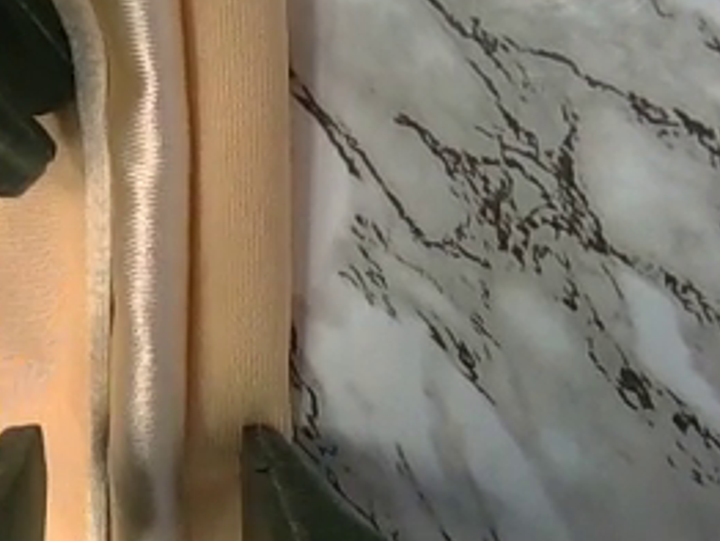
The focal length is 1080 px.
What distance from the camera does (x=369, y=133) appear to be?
5.00 inches

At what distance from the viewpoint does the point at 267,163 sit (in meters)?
0.130

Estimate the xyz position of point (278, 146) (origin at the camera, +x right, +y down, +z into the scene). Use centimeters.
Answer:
(-1.0, -1.5, 13.0)

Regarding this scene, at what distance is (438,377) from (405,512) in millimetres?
21

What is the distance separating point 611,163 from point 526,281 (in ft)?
0.055

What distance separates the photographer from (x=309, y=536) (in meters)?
0.101

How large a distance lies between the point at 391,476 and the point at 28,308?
5.8cm

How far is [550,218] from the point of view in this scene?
12.0 cm

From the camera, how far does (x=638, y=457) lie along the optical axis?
0.409 ft

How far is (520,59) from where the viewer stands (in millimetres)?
116

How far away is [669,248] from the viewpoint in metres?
0.115

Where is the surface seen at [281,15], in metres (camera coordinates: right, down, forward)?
(-0.009, -0.029, 0.124)

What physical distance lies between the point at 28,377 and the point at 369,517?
0.179ft

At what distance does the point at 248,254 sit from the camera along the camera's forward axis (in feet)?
0.438

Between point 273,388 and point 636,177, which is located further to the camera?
point 273,388

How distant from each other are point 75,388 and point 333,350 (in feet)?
0.130

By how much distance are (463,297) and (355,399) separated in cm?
2.2

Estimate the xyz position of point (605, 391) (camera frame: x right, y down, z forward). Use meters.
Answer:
(0.027, 0.013, 0.124)

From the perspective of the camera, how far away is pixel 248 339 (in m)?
0.138

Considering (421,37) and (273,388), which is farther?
(273,388)
